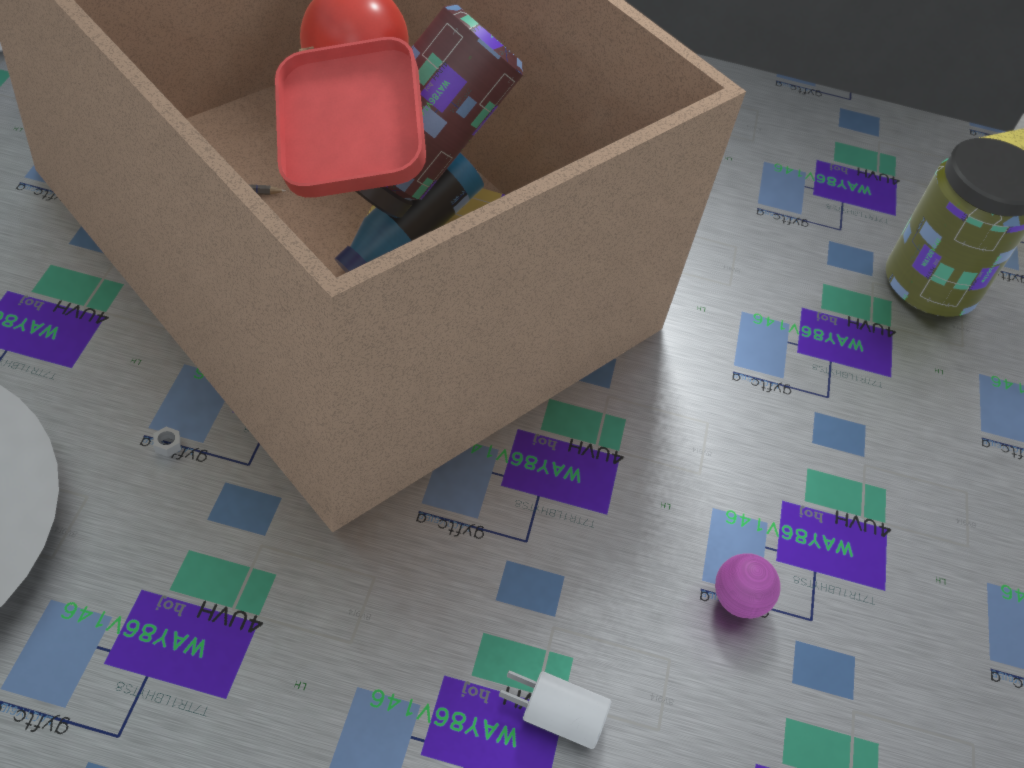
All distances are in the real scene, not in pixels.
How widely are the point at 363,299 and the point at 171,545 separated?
0.775ft

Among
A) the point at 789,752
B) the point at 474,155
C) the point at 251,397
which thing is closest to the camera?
the point at 789,752

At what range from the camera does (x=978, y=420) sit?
0.826m

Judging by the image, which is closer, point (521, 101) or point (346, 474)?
point (346, 474)

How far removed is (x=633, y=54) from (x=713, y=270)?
0.226 meters

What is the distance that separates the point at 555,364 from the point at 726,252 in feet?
0.745

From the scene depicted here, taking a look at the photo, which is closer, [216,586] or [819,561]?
[216,586]

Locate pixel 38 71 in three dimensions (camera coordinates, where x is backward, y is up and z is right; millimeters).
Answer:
(-733, 206, -312)

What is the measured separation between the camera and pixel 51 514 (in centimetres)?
66.2

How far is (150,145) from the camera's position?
0.629 metres

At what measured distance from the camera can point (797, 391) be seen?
0.821m

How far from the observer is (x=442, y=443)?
0.720m

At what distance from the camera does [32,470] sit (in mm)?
683

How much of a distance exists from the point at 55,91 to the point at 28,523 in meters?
0.281

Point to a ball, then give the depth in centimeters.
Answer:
(747, 585), 67.2 centimeters

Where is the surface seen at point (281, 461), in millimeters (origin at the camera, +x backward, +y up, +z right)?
(-715, -50, -148)

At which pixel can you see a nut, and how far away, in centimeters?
(167, 435), 72.5 centimeters

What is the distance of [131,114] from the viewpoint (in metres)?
0.630

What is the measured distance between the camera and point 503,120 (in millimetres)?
861
